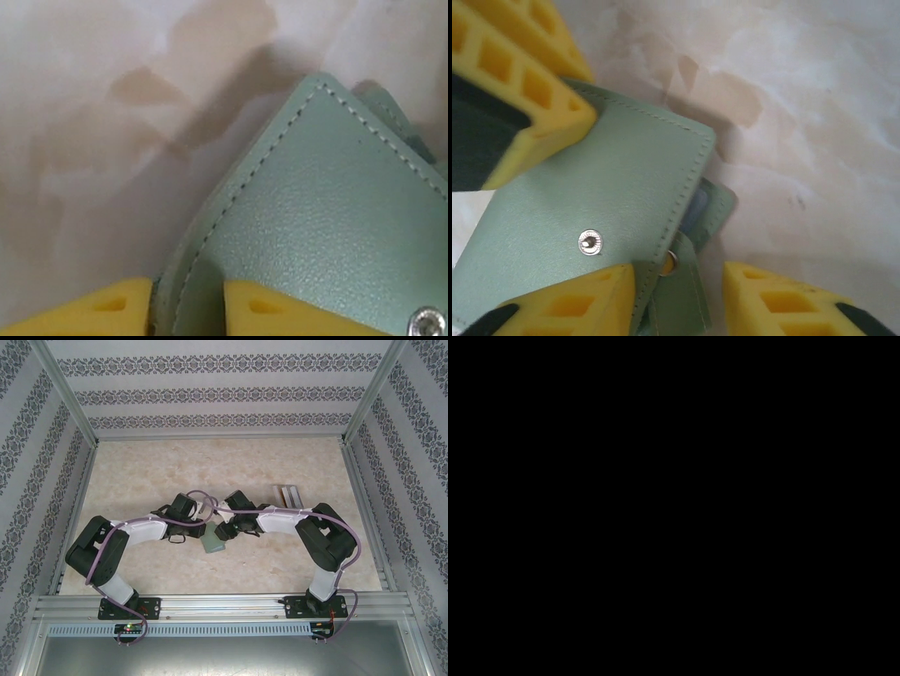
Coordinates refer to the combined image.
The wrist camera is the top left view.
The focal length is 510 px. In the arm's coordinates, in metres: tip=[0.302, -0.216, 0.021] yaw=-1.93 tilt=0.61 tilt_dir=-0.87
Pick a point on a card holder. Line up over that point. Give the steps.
Card holder: pixel (336, 231)
Spot straight below the gripper: (188, 304)
Offset right in the picture ≈ 0.028 m
Offset up in the picture ≈ 0.014 m
Picture right, in the arm's axes = (cos(yaw), sin(yaw)) = (cos(-1.93), sin(-1.93)) = (-0.352, -0.936)
Picture up, in the arm's axes = (-sin(yaw), cos(yaw)) = (0.936, -0.352)
Move = offset right * picture right + offset up * picture up = 0.028 * (-0.352, -0.936) + 0.014 * (0.936, -0.352) = (0.003, -0.031) m
New position = tip + move = (0.302, -0.216) + (0.003, -0.031) = (0.305, -0.247) m
Length of the move = sqrt(0.003^2 + (-0.031)^2) = 0.031 m
Already lined up (within 0.02 m)? 0.031 >= 0.02, so no
